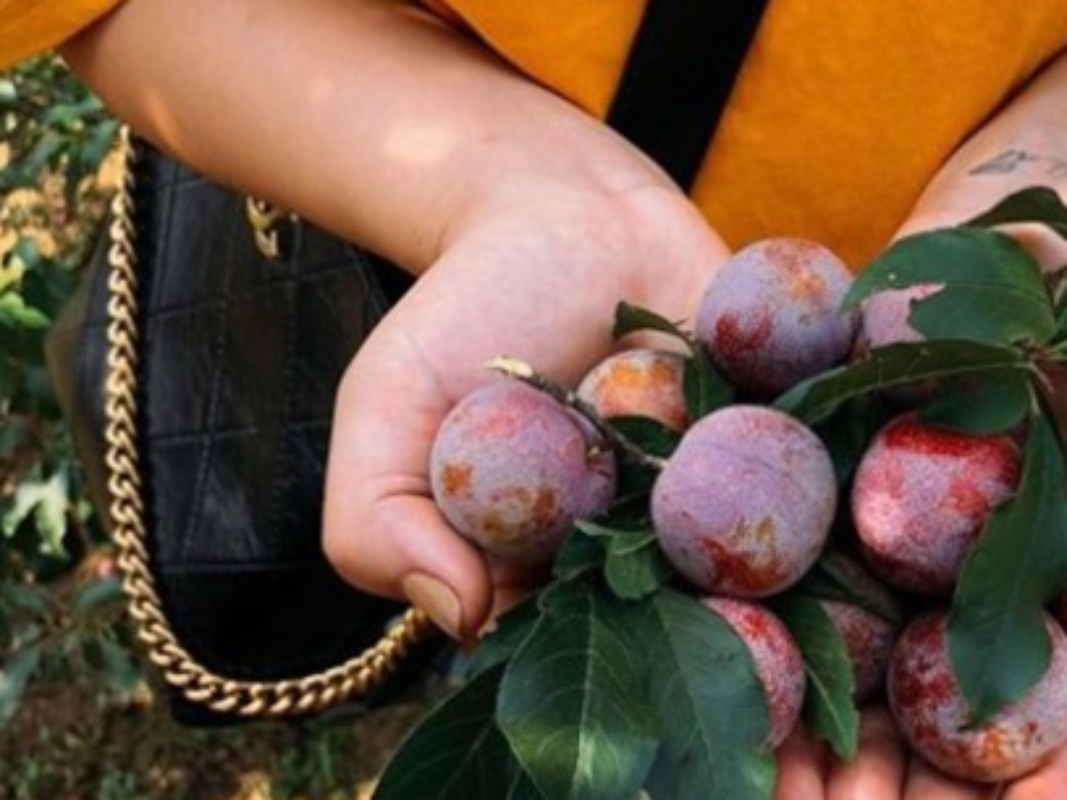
Does the gap between the lens and the plum at pixel (745, 502) exceed 0.3m?
yes
What's the straight distance from the plum at pixel (745, 502) over to the pile of plums at pixel (808, 515)? No need to be exact.
roughly 0.02m
depth from camera for the black quilted handbag at pixel (229, 444)
No need to be exact.
roughly 0.77m
If I'm looking through this camera, how far away is the pile of plums? No need to be exact.
roughly 0.63m
How far are the spot at pixel (218, 3) and the black quilted handbag at pixel (229, 444) from each other? No need to be exact.
roughly 0.13m
If you measured straight from the spot at pixel (984, 780) to the spot at pixel (273, 515) with a ruler, what would you get? No need to be exact.
roughly 0.24m
Along the viewing direction, how far away is the spot at pixel (984, 780)? No need to be exact.
roughly 0.65m
Compute the depth of the spot at pixel (273, 515) in camera coordinates. No need to be exact.
roughly 0.76m
